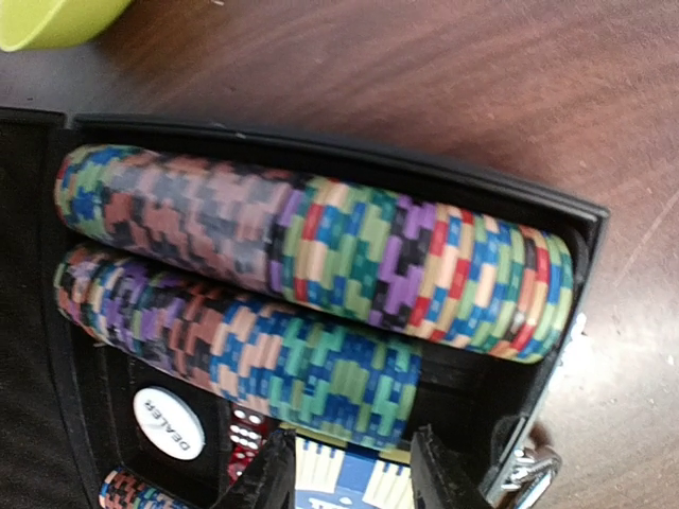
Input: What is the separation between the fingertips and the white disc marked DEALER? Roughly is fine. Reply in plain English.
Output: The Euclidean distance from the gripper fingertips to the white disc marked DEALER is 123 mm.
